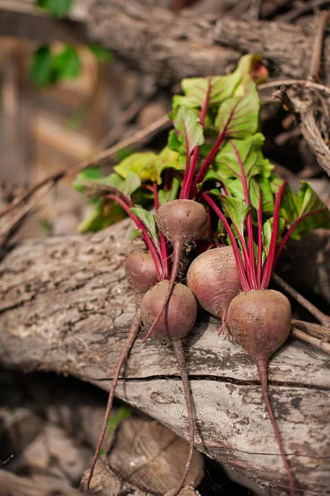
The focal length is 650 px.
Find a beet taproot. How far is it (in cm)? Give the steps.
Location: (262, 341)
Endpoints: (254, 291), (292, 494)
Size in pixels = sqrt((292 - 254)^2 + (494 - 291)^2) = 207 px
Actual size ≈ 19.3 cm
Distance from the camera = focal length * actual size / size in pixels = 650 * 19.3 / 207 = 60.6 cm
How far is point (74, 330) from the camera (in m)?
0.75
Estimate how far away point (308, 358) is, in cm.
62.7
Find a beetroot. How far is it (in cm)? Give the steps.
Location: (174, 334)
Endpoints: (165, 281), (179, 491)
Size in pixels = sqrt((179 - 165)^2 + (491 - 281)^2) = 210 px
Actual size ≈ 20.4 cm
Distance from the camera = focal length * actual size / size in pixels = 650 * 20.4 / 210 = 63.1 cm
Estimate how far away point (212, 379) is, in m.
0.64
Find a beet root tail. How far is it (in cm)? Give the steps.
Location: (112, 388)
Endpoints: (86, 490), (139, 305)
Size in pixels = sqrt((139 - 86)^2 + (490 - 305)^2) = 192 px
Actual size ≈ 20.3 cm
Distance from the camera = focal length * actual size / size in pixels = 650 * 20.3 / 192 = 68.7 cm
